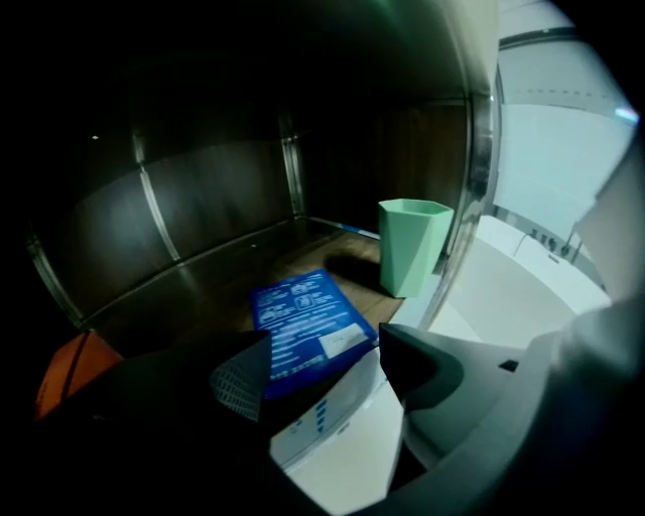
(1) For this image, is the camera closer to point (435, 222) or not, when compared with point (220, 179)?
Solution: Yep.
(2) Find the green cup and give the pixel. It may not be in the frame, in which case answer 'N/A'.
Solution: (413, 248)
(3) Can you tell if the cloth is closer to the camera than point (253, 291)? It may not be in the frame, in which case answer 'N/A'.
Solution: N/A
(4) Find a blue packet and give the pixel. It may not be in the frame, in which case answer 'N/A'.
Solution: (307, 320)
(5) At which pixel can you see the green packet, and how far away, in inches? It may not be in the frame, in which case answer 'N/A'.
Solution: N/A
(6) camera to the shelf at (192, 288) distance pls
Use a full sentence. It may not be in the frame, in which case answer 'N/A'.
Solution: The depth of the shelf at (192, 288) is 7.8 inches.
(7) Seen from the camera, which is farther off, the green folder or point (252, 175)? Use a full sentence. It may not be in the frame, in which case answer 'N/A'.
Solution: N/A
